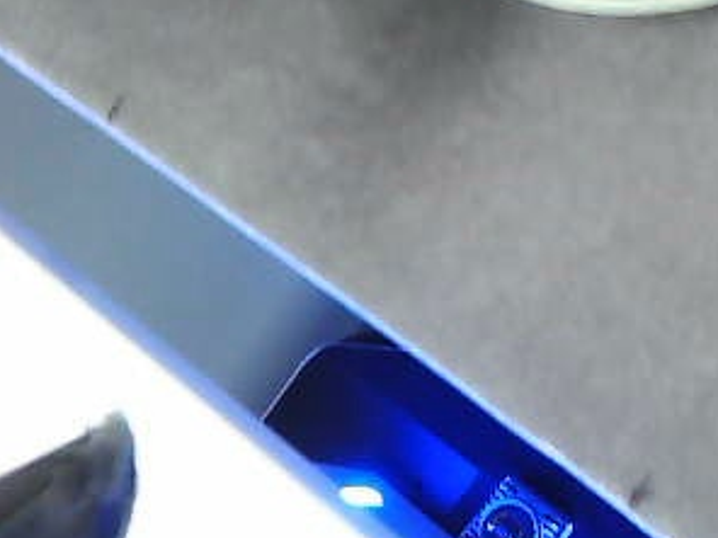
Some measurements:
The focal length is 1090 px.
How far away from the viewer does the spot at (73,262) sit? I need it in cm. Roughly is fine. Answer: 44 cm
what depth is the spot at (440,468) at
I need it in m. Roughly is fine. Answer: 0.94 m
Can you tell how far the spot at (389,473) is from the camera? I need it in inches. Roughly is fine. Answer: 38 in
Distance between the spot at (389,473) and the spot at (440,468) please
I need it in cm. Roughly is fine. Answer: 5 cm
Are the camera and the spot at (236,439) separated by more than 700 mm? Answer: no
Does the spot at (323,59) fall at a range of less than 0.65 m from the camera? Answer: yes
